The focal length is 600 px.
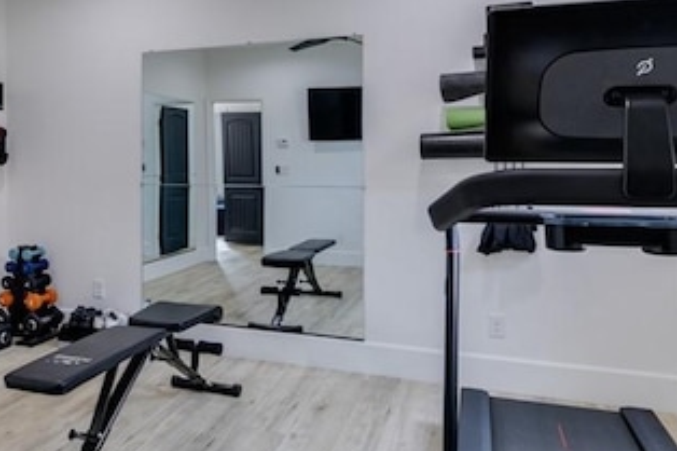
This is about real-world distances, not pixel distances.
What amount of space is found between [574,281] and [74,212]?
333 cm

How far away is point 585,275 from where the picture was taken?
3622 mm

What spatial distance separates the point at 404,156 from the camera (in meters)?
3.72

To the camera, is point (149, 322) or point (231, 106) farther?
point (231, 106)

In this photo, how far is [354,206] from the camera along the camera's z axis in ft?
12.7

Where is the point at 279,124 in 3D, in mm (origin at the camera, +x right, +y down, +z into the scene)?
(-411, -688, 3979)

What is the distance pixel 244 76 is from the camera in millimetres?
3967

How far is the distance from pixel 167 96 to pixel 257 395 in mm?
2099

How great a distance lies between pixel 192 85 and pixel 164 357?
188 centimetres

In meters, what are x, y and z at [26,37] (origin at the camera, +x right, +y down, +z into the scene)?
(-2.44, -1.46, 4.23)

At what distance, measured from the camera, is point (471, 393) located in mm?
3336

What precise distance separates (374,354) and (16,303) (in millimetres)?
2524

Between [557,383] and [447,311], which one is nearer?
[447,311]

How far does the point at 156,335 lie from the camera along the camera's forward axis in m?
2.70

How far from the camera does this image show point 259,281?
4.14m

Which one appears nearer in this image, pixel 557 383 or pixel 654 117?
pixel 654 117

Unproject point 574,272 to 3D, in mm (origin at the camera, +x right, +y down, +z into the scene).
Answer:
(1243, 228, 3631)

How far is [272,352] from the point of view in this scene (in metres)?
4.06

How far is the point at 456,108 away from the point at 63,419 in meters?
2.64

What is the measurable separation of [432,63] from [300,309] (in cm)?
176

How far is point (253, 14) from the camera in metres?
3.86

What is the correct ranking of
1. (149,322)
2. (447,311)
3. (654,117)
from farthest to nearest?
(149,322) → (447,311) → (654,117)

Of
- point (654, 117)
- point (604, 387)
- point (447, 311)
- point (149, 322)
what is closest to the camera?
point (654, 117)
